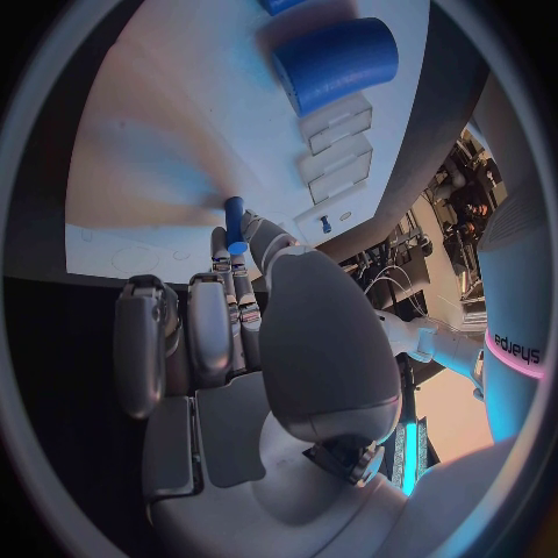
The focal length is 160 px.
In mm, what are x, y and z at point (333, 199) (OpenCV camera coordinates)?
(77, -85, 190)

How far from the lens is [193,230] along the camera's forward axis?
157 millimetres

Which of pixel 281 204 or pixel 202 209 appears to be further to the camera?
pixel 281 204

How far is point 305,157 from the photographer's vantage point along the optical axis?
0.123 meters

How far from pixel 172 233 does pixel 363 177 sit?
20.8 cm

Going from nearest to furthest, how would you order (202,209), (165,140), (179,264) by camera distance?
(165,140)
(202,209)
(179,264)

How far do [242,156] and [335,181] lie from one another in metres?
0.092

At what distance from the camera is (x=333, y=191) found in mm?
151

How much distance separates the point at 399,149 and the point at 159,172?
0.830 ft

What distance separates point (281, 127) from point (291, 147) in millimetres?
20

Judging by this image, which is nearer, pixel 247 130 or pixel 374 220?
pixel 247 130

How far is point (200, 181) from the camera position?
0.109m

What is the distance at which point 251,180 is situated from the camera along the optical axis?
129 millimetres

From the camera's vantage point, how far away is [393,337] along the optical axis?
343mm

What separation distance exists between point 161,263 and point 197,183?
0.423 ft

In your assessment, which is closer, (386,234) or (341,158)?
(341,158)

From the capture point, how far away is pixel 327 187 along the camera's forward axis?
0.142m

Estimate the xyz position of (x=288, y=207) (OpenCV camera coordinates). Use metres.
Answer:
(0.017, -0.071, 0.186)

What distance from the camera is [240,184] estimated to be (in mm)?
127

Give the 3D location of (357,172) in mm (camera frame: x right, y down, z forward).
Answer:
(82, -85, 130)

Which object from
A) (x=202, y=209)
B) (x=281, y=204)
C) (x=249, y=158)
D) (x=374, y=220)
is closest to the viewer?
(x=249, y=158)

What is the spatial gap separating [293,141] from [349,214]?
0.178 meters

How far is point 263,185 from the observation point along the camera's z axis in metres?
0.139
